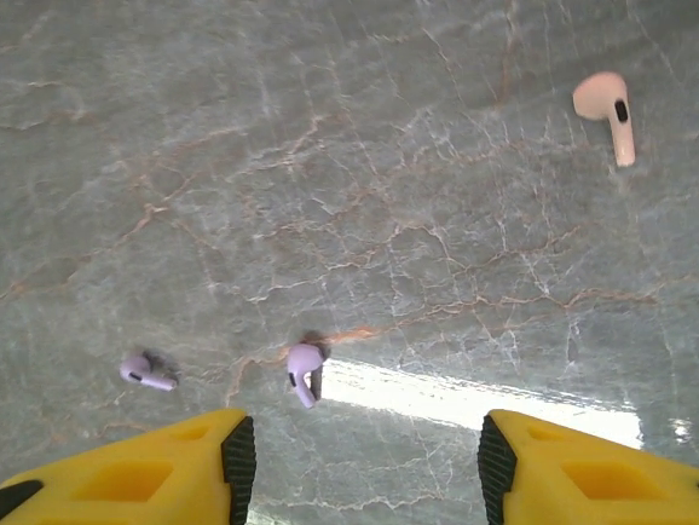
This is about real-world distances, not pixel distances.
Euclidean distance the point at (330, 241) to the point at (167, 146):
0.099 meters
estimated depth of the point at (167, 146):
0.238 meters
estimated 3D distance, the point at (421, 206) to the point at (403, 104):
0.042 meters
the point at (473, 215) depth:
0.187 meters
